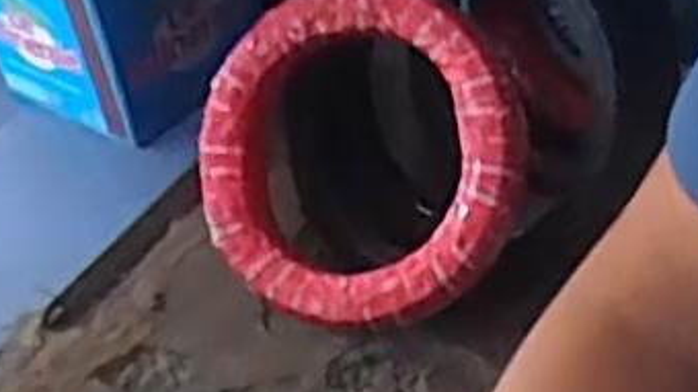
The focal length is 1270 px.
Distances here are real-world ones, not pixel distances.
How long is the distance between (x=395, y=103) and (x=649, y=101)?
397mm

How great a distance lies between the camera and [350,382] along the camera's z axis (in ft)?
5.79

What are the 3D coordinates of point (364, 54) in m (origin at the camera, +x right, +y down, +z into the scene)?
(0.023, -0.216, 1.934)

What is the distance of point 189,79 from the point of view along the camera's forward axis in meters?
2.25

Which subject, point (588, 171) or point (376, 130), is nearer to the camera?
point (588, 171)

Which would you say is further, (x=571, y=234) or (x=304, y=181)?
(x=304, y=181)

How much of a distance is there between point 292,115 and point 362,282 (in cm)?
29.8

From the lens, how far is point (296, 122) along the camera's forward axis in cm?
191.0

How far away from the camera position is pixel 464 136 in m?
1.72

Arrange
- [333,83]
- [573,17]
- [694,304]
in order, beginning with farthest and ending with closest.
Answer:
1. [333,83]
2. [573,17]
3. [694,304]

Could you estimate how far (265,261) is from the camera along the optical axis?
183.8 centimetres

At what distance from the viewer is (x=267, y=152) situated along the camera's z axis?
1.90m

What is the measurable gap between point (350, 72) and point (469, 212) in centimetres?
35.1

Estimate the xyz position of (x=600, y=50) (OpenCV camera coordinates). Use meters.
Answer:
(0.332, -0.192, 1.671)

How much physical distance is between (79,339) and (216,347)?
8.21 inches

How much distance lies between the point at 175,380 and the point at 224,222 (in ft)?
0.81

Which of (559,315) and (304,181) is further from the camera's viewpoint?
(304,181)

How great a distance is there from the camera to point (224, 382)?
1815mm

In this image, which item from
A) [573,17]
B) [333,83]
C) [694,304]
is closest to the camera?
[694,304]

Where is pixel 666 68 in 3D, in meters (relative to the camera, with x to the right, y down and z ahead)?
(0.461, -0.185, 1.843)

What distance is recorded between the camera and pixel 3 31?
7.054 feet

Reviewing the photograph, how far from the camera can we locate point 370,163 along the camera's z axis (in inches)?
78.29

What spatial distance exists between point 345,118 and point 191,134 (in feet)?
1.35
